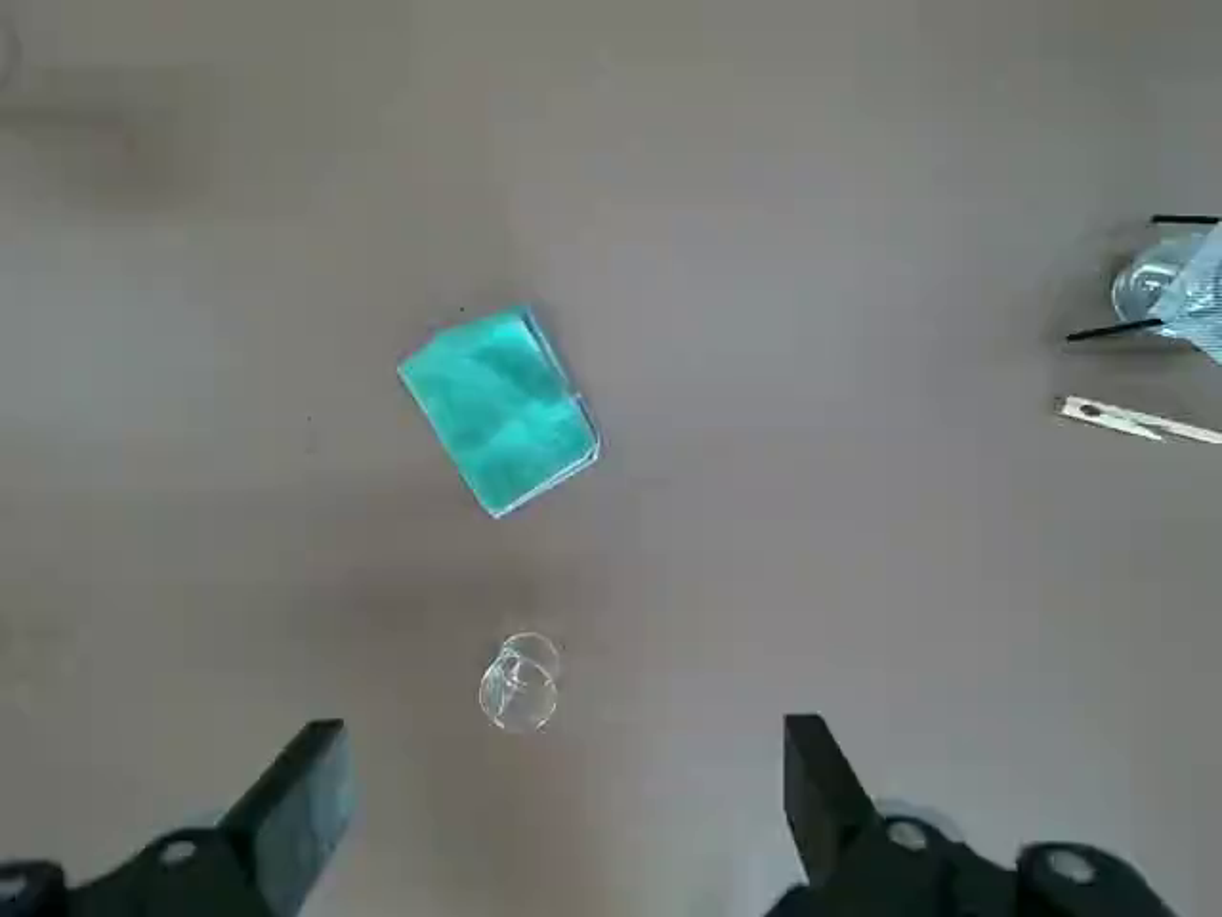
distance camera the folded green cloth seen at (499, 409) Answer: 59.5 centimeters or so.
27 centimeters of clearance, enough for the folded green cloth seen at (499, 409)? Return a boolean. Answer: True
